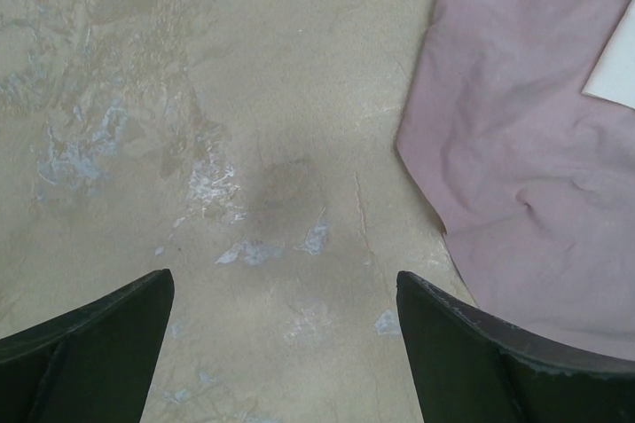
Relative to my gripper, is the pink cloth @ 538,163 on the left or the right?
Right
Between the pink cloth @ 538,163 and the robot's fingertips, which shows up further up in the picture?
The pink cloth @ 538,163
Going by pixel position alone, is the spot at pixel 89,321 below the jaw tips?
Yes
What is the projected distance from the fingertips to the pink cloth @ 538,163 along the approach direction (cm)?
About 8.4 cm
